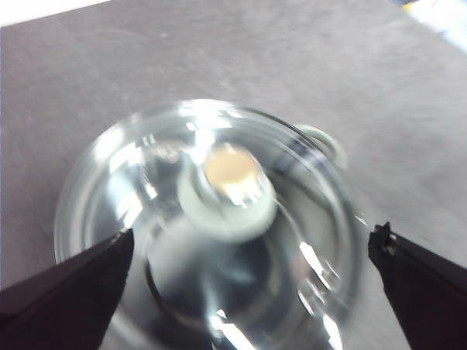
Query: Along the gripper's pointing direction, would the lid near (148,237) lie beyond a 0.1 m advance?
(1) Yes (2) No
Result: 1
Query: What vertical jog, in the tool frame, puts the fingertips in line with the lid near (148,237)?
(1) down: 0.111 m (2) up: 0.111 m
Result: 1
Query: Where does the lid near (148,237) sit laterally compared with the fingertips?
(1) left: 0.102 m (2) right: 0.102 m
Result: 1
